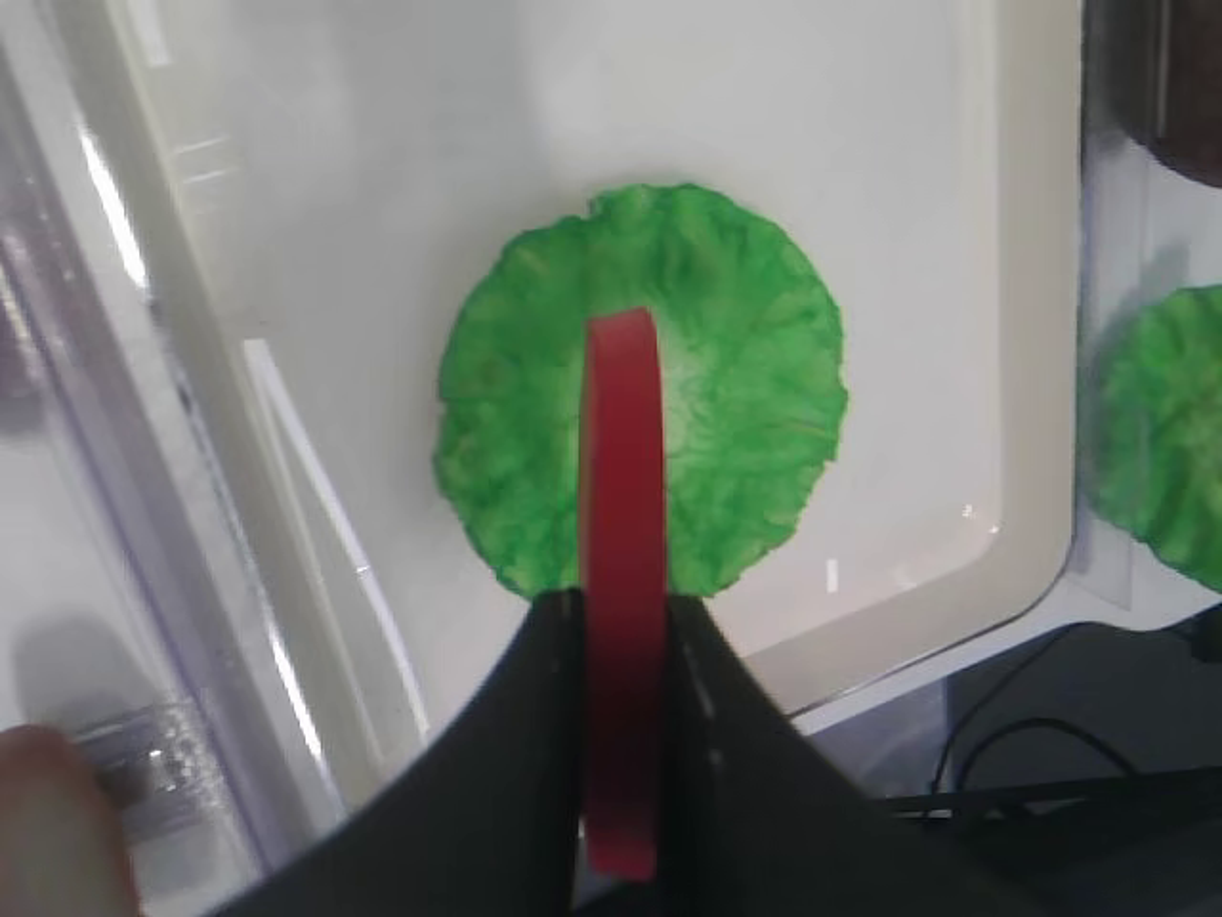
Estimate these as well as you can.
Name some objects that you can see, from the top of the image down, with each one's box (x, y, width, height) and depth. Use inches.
white plastic tray: [71, 0, 1010, 772]; 9.0 in
clear plastic container: [1069, 0, 153, 629]; 12.8 in
clear plastic container: [0, 8, 342, 909]; 9.7 in
green lettuce leaf: [435, 185, 413, 413]; 10.1 in
green lettuce leaf: [1088, 287, 134, 303]; 13.7 in

